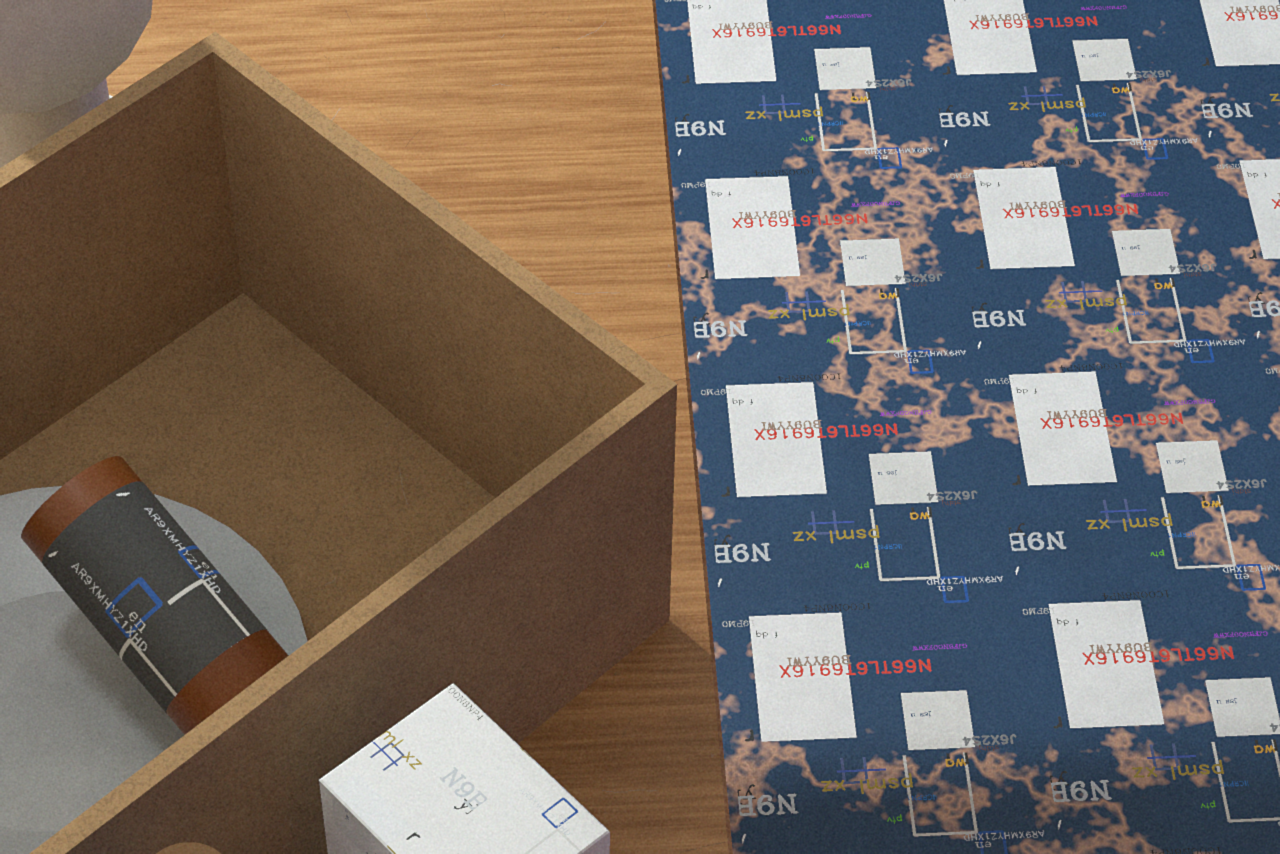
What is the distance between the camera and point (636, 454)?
Estimated at 1.36 m.

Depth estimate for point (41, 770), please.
It's about 1.42 m away.

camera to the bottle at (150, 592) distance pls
Close to 1.38 m.

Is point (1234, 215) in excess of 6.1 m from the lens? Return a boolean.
false

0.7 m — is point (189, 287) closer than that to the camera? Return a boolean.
false

